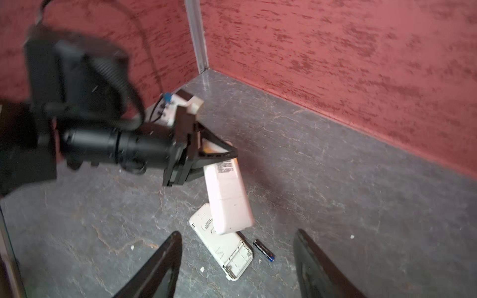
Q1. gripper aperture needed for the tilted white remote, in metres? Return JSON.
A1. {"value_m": 0.051}

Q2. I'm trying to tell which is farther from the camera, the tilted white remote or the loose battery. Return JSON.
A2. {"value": "loose battery"}

